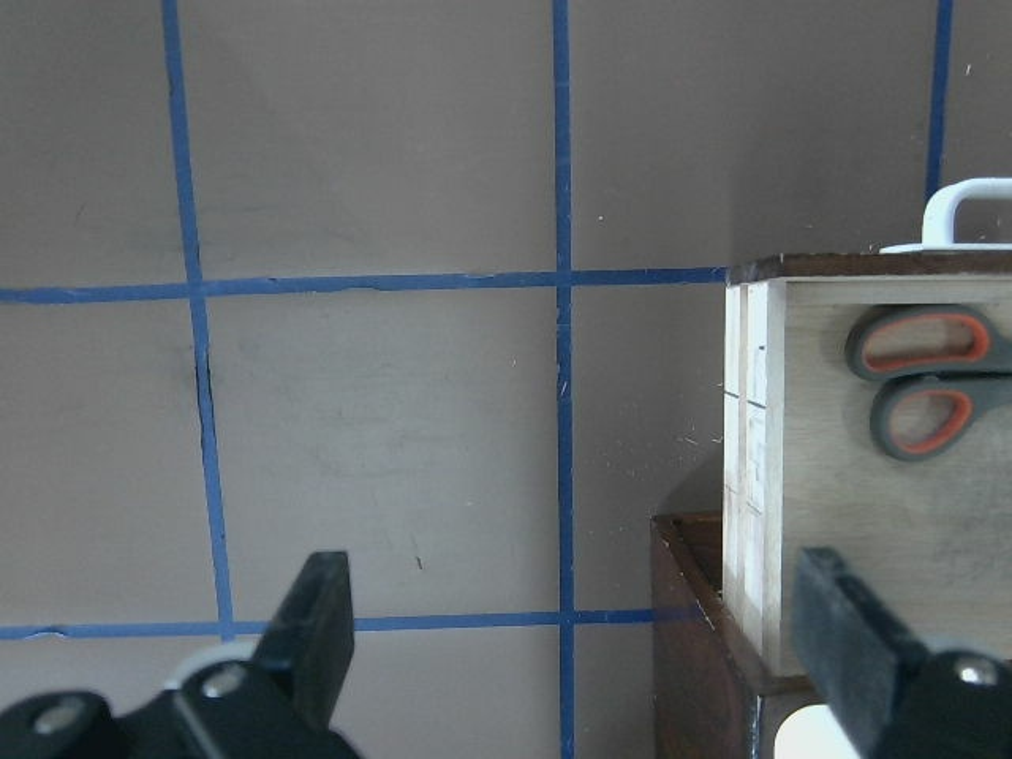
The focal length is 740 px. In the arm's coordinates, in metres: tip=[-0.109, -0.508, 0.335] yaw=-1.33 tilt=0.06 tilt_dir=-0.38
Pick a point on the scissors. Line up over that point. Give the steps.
Scissors: pixel (940, 356)
Spot straight below the gripper: (529, 358)
Error right in the picture ≈ 0.204 m
Error up in the picture ≈ 0.012 m
Picture right, in the arm's axes = (cos(yaw), sin(yaw)) = (cos(-1.33), sin(-1.33)) = (0.238, -0.971)
Picture up, in the arm's axes = (-sin(yaw), cos(yaw)) = (0.971, 0.238)
Move = error right × picture right + error up × picture up = 0.204 × (0.238, -0.971) + 0.012 × (0.971, 0.238) = (0.060, -0.195) m
Target = tip + move = (-0.109, -0.508) + (0.060, -0.195) = (-0.049, -0.703) m
Length of the move = √(0.060² + (-0.195)²) = 0.204 m
Lined up before the move (within 0.02 m)? 0.204 ≥ 0.02, so no
